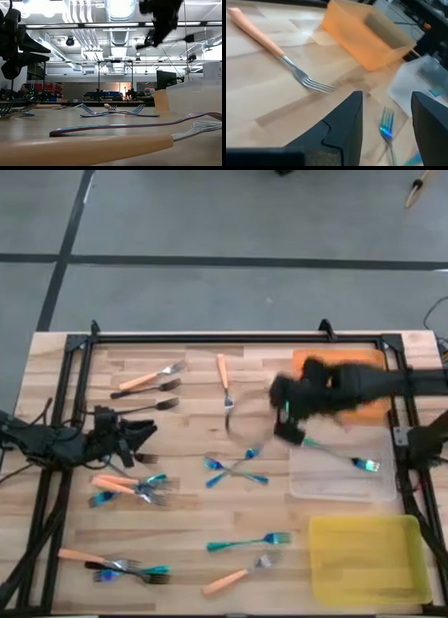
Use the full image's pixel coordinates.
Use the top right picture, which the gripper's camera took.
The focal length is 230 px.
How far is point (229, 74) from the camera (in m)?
0.269
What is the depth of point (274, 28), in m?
0.405
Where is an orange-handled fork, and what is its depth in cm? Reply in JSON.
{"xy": [273, 52], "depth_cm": 34.5}
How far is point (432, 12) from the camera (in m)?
1.071
